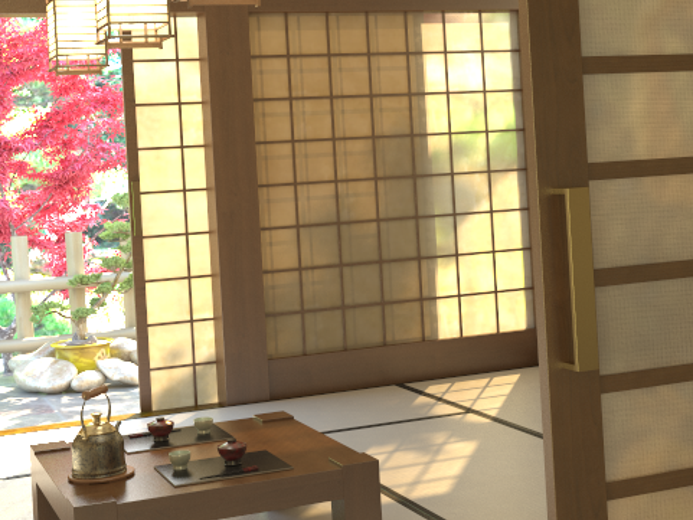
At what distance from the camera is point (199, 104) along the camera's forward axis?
24.1 feet

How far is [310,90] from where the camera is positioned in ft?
24.5

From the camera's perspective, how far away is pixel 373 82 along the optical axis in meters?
7.62

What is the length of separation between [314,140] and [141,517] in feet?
12.5

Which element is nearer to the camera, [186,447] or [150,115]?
[186,447]

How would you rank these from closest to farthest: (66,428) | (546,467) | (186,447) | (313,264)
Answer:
(546,467), (186,447), (66,428), (313,264)

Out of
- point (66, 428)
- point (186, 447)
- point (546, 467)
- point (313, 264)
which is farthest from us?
point (313, 264)

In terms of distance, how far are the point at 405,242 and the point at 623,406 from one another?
5559mm

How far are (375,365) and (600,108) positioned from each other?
5.59m

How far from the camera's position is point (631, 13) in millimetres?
2167

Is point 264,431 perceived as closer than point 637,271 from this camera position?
No

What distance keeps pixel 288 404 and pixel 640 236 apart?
17.0 ft

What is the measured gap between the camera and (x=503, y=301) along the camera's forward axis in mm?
8006

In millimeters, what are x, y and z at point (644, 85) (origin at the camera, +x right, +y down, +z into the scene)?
(516, -301, 2184)

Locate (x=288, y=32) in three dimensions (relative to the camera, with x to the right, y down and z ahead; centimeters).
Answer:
(-34, -133, 740)

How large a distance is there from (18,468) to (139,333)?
1.39 meters

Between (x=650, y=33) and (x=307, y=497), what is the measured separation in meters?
2.43

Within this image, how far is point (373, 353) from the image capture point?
765 centimetres

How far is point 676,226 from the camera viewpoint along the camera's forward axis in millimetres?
2221

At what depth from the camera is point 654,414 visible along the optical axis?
2.22 m

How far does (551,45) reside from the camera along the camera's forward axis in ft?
6.89

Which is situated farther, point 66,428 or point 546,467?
point 66,428

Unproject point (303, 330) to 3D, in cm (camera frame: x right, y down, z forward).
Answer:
(-25, 41, 753)
